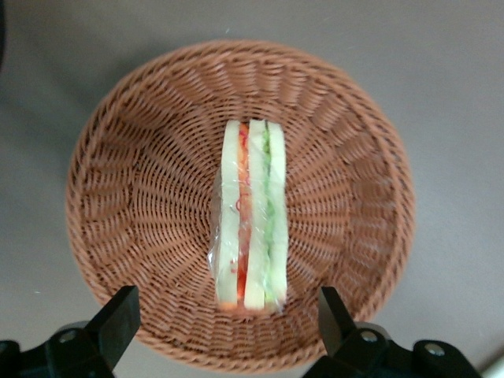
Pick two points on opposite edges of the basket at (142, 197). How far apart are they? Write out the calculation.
Actual size ≈ 29.1 cm
Edges: (66, 207), (413, 207)
Apparent size = 413 - 66 = 347 px
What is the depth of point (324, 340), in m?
0.134
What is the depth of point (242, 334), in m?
0.302
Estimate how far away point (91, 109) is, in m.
0.290
